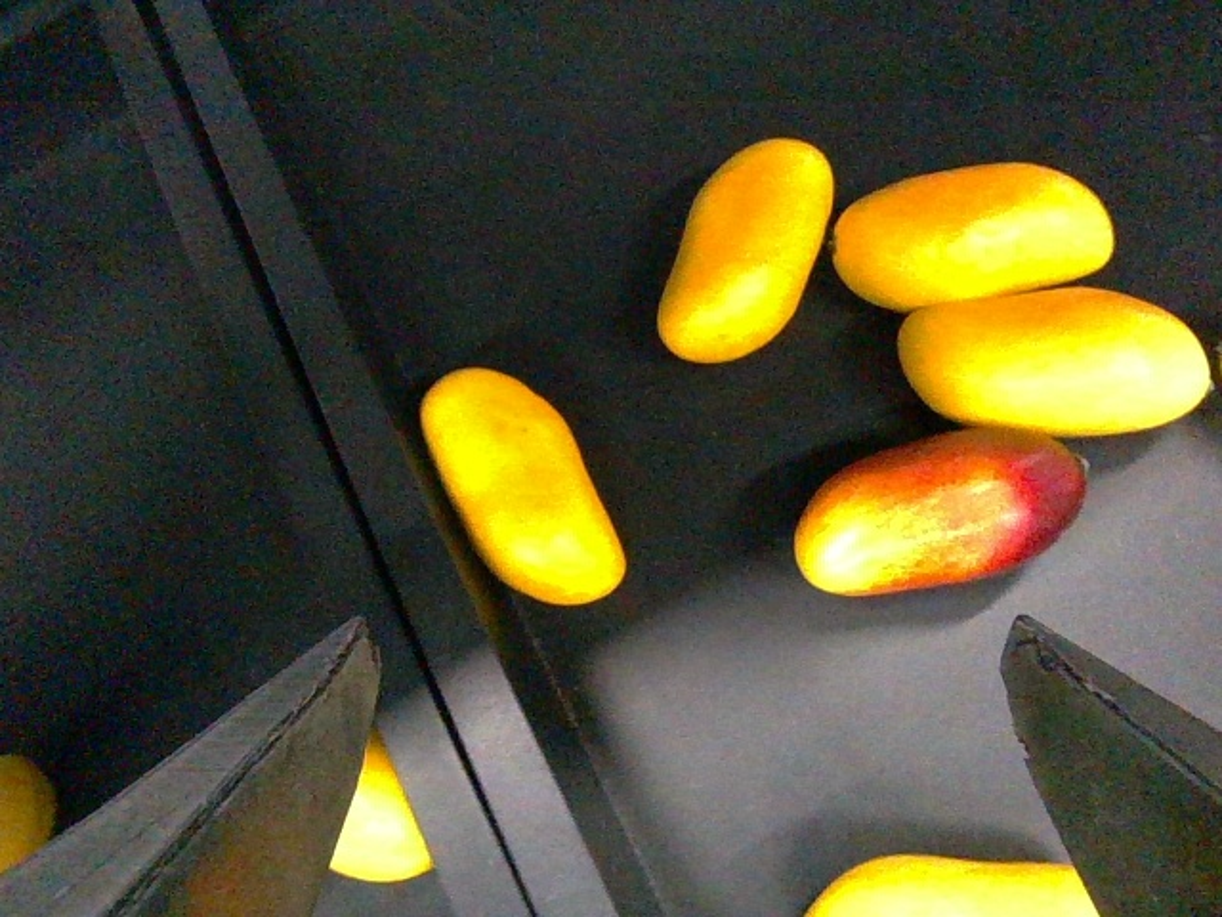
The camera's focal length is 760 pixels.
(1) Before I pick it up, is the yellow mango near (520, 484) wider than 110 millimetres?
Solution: Nope.
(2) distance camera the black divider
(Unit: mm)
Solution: The black divider sits 343 millimetres from the camera.
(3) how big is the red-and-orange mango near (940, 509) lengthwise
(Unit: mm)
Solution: At full length, the red-and-orange mango near (940, 509) measures close to 118 millimetres.
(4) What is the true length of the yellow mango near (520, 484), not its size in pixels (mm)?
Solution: Taking its longest dimension, the yellow mango near (520, 484) measures about 117 millimetres.
